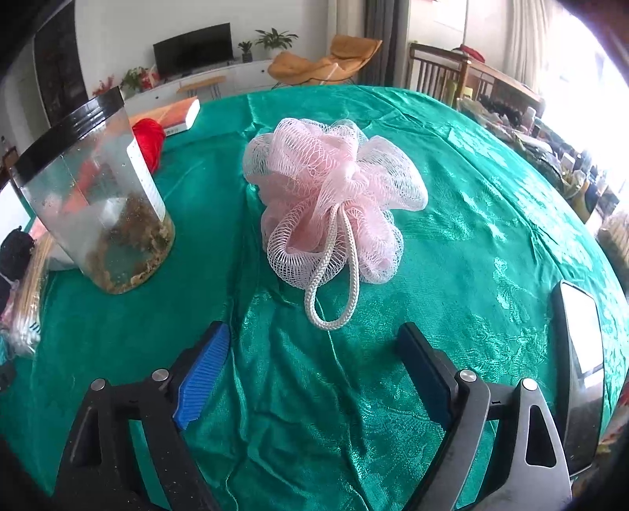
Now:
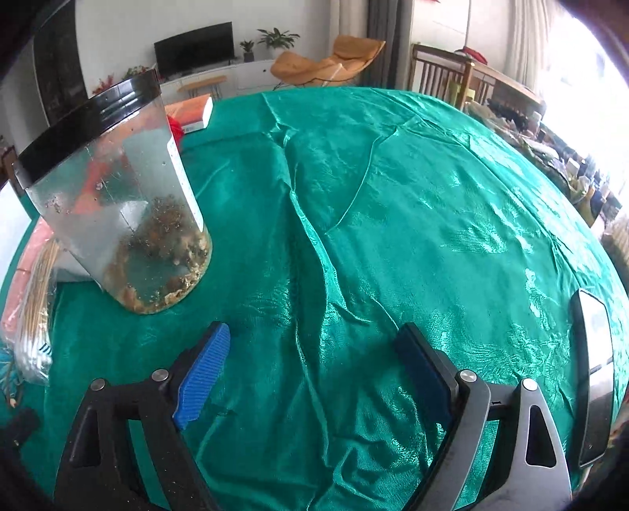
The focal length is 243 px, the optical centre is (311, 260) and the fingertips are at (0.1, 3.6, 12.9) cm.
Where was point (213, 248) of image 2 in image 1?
[176, 237]
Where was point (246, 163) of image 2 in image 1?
[218, 161]
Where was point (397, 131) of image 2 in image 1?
[371, 125]
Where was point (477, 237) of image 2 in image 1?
[439, 224]
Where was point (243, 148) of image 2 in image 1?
[217, 147]
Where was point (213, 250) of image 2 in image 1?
[176, 239]
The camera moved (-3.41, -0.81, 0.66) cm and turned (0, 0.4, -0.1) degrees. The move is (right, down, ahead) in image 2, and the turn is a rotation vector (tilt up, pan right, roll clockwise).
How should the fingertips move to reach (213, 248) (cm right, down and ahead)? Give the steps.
In image 1: (176, 237)
Lens distortion: too large to triangulate
Estimated depth ~ 14.5 cm
Right of the camera ~ -6.2 cm
Down from the camera ~ -0.8 cm
From the fingertips = (right, down, depth) - fingertips = (-6.2, -0.8, 14.5) - (0.1, 3.6, 12.9) = (-6.3, -4.4, 1.6) cm
Between the fingers? no
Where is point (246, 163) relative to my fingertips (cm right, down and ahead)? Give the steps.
In image 1: (218, 161)
Lens distortion: too large to triangulate
Estimated depth ~ 20.8 cm
Right of the camera ~ -6.1 cm
Down from the camera ~ -9.1 cm
From the fingertips = (right, down, depth) - fingertips = (-6.1, -9.1, 20.8) - (0.1, 3.6, 12.9) = (-6.2, -12.7, 7.9) cm
Between the fingers? no
